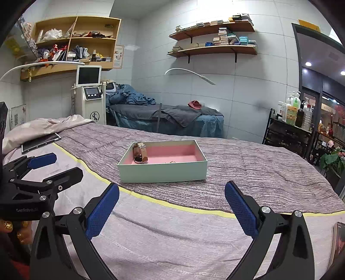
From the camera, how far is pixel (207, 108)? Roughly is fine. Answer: Pixel (207, 108) sits about 122cm away.
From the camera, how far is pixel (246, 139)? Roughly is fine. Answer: Pixel (246, 139) sits about 129cm away.
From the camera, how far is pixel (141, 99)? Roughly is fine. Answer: Pixel (141, 99) sits about 183cm away.
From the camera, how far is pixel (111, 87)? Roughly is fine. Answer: Pixel (111, 87) sits about 212cm away.
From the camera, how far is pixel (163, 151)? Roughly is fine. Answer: Pixel (163, 151) sits about 42cm away.
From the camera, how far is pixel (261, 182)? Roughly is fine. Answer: Pixel (261, 182) sits about 26cm away.
